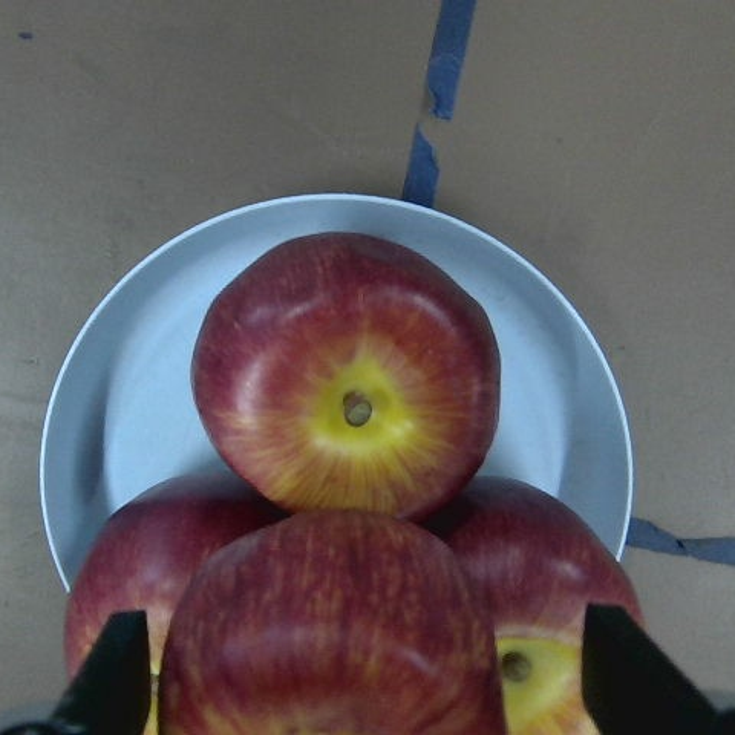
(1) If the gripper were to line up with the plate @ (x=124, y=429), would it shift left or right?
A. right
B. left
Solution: B
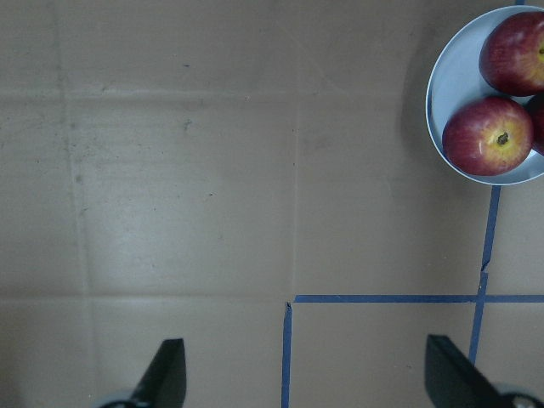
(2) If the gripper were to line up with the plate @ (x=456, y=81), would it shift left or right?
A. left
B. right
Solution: B
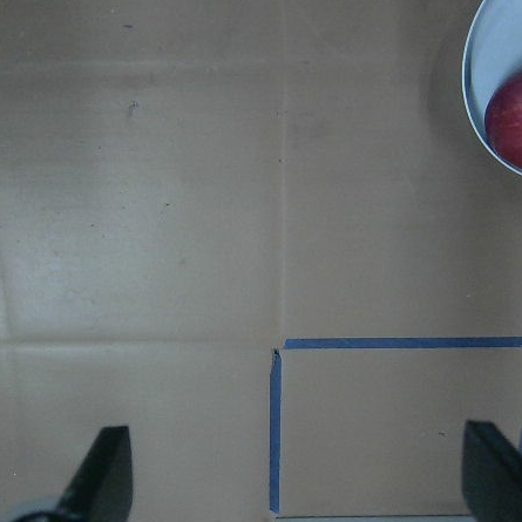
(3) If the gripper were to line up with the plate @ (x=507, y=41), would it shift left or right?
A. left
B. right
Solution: B
